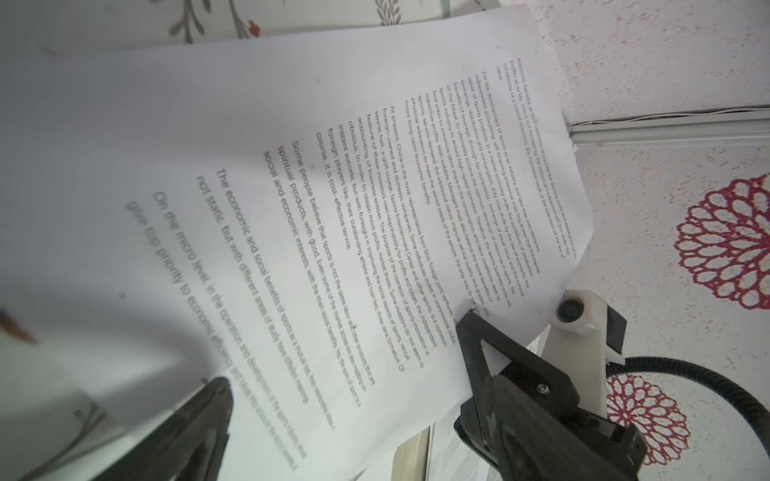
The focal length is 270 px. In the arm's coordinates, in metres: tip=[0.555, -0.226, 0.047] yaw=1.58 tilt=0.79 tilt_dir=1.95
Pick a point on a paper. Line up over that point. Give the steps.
Paper: at (268, 204)
Spot straight below the gripper: (298, 343)
Error right in the image ≈ -0.008 m
Error up in the image ≈ 0.059 m
Image right, in the arm's axes = (cos(yaw), sin(yaw)) = (cos(1.58), sin(1.58)) = (-0.009, 1.000)
Image up, in the arm's axes = (-sin(yaw), cos(yaw)) = (-1.000, -0.009)
Move = error right × image right + error up × image up = -0.008 × (-0.009, 1.000) + 0.059 × (-1.000, -0.009) = (-0.059, -0.009) m
New position = tip + move = (0.555, -0.226) + (-0.059, -0.009) = (0.496, -0.235) m
Length of the move = √((-0.059)² + (-0.009)²) = 0.060 m
Lined up already (within 0.02 m)? 0.060 ≥ 0.02, so no
